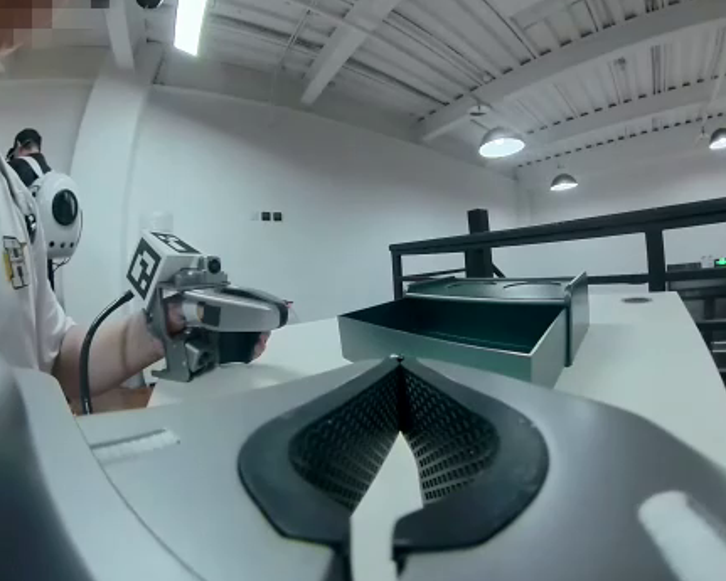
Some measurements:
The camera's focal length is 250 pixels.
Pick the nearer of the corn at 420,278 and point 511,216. This photo doesn't show any corn.
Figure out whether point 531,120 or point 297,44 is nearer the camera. Point 297,44
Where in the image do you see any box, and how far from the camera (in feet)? 465,325, 1 ft
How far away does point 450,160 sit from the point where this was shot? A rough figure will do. 12 ft
